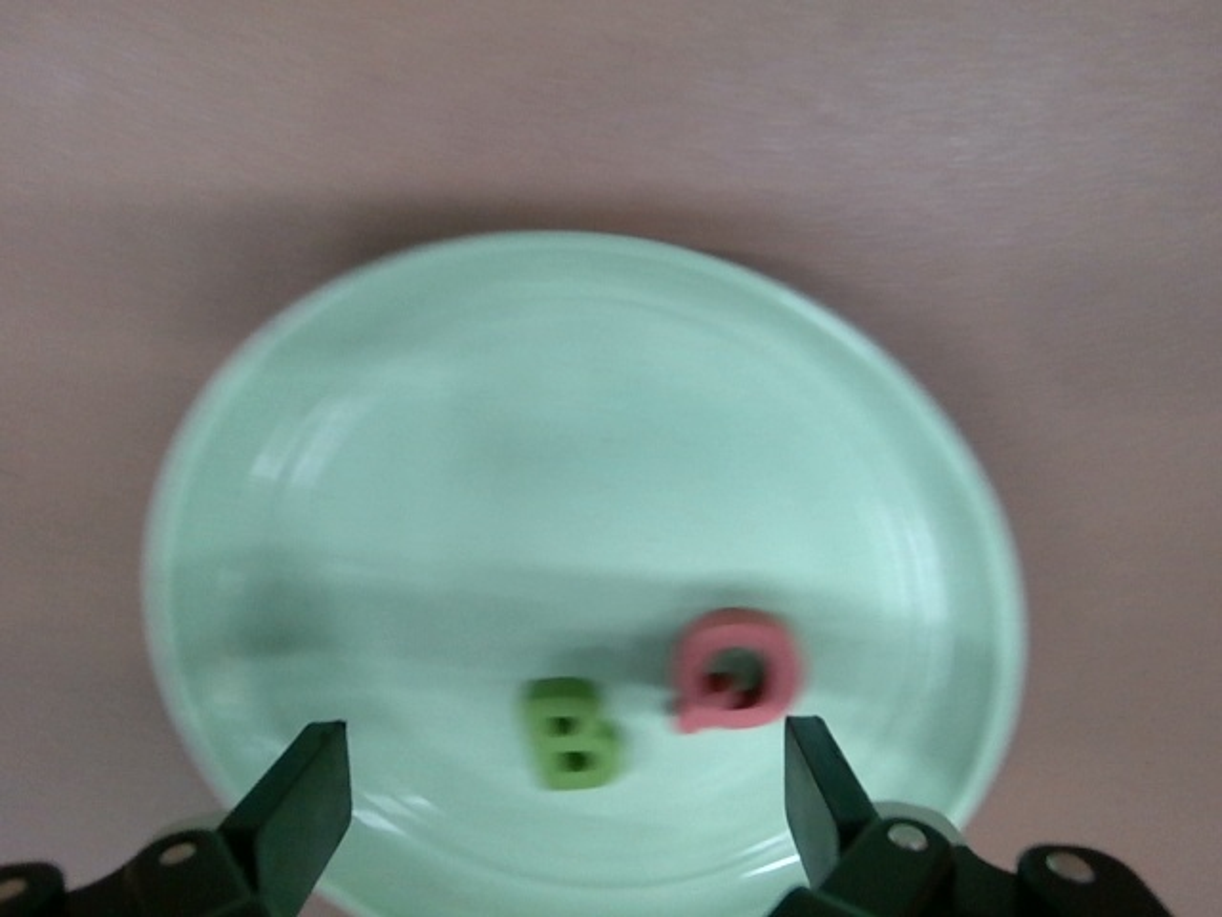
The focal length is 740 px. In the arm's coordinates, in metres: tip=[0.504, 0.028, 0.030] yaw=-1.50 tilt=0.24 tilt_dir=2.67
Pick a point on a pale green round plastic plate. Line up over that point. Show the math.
Pale green round plastic plate: pixel (510, 453)
Where the gripper would land: (586, 654)
Gap right in the picture ≈ -0.017 m
Gap up in the picture ≈ 0.054 m
Picture right, in the arm's axes = (cos(yaw), sin(yaw)) = (cos(-1.50), sin(-1.50)) = (0.071, -0.997)
Picture up, in the arm's axes = (-sin(yaw), cos(yaw)) = (0.997, 0.071)
Move = gap right × picture right + gap up × picture up = -0.017 × (0.071, -0.997) + 0.054 × (0.997, 0.071) = (0.053, 0.021) m
New position = tip + move = (0.504, 0.028) + (0.053, 0.021) = (0.557, 0.049) m
Length of the move = √(0.053² + 0.021²) = 0.057 m
Lined up before moving (within 0.02 m)? 0.057 ≥ 0.02, so no
